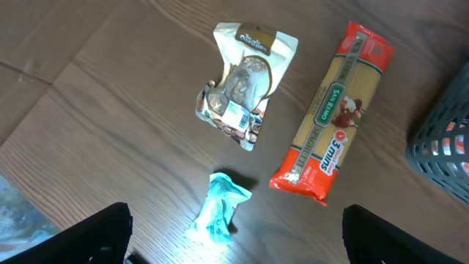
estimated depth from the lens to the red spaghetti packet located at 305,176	38.2 cm.
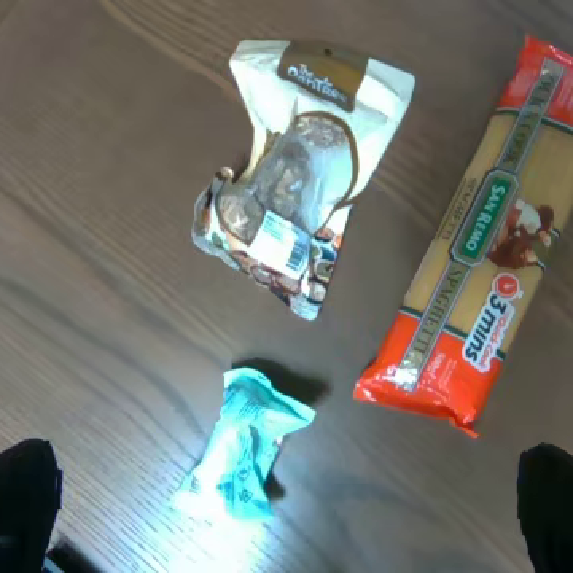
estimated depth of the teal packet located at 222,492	37.5 cm.
